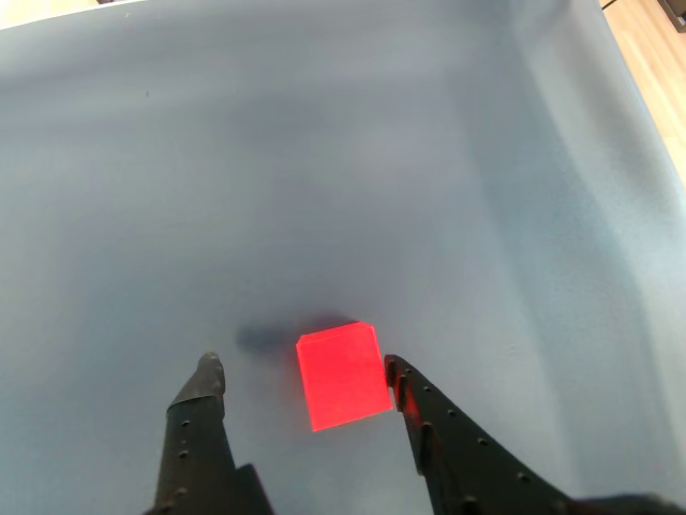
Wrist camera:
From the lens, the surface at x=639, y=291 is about 17.3 cm away.
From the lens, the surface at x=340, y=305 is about 15.8 cm away.
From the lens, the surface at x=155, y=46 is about 17.0 cm away.
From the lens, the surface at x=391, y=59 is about 18.2 cm away.
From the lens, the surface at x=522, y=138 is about 18.5 cm away.
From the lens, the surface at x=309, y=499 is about 14.2 cm away.
